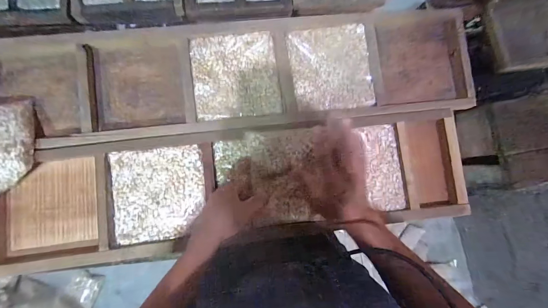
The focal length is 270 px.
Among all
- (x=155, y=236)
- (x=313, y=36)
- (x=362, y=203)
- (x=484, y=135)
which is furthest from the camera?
(x=484, y=135)

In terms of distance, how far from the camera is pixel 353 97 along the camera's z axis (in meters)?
0.57

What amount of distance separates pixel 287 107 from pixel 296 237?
9.98 inches

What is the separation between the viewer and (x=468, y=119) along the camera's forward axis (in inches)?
50.94

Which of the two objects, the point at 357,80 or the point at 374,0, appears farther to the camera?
the point at 374,0

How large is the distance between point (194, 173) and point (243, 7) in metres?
0.40

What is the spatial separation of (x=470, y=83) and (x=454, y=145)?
5.59 inches

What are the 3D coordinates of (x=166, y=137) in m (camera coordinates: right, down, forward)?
(-0.211, -0.032, 0.533)

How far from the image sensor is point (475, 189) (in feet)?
4.50

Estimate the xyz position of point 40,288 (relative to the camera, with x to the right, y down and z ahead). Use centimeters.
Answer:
(-94.8, 54.5, 110.2)

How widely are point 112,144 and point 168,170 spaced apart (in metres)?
0.12

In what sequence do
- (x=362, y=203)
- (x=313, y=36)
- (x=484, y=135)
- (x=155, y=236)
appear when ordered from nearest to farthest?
(x=362, y=203), (x=155, y=236), (x=313, y=36), (x=484, y=135)

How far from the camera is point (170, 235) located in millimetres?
516

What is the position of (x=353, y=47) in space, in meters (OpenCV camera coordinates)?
(0.168, -0.225, 0.576)

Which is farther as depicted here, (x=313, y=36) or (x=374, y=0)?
(x=374, y=0)

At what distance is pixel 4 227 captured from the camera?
1.646 ft

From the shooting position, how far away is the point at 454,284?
4.467 feet

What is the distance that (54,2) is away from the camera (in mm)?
582

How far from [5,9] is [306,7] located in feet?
2.10

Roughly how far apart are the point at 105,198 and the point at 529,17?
1418 mm

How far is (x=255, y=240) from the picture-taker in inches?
16.80

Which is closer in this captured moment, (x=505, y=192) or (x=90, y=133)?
(x=90, y=133)

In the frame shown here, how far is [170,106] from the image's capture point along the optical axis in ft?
1.82
